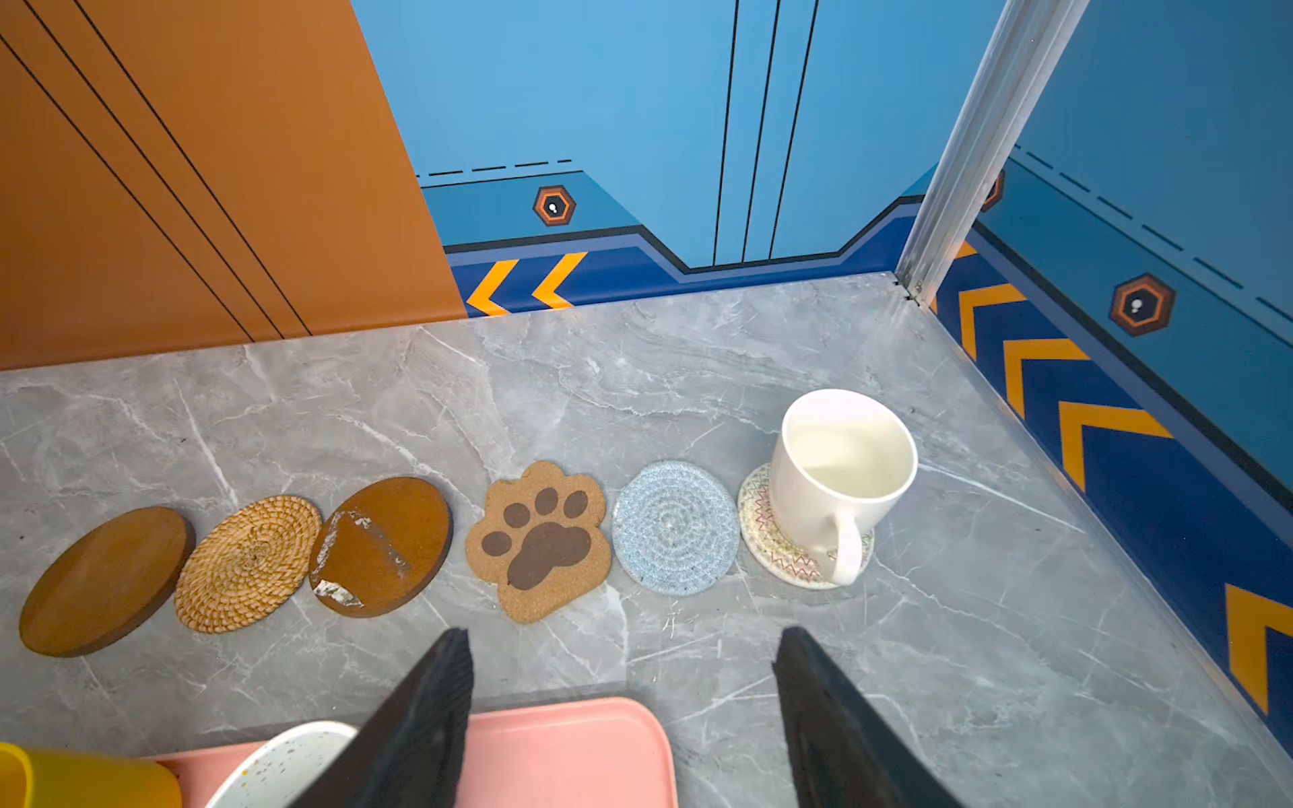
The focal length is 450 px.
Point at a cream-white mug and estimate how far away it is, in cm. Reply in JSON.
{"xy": [842, 475], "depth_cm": 35.1}
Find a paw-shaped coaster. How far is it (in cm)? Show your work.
Location: (536, 545)
Edge pixels: (508, 480), (575, 598)
Span in pixels = sqrt((575 - 508)^2 + (598 - 480)^2) = 136 px
Real span ≈ 11.4 cm
Depth = focal length * real span / span in pixels = 450 * 11.4 / 136 = 37.7 cm
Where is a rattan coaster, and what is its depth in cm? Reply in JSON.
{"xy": [244, 570], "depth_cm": 36.6}
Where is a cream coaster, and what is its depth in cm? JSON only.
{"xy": [778, 553], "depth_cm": 35.2}
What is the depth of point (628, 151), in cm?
47.2
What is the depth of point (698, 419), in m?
0.446
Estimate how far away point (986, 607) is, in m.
0.327
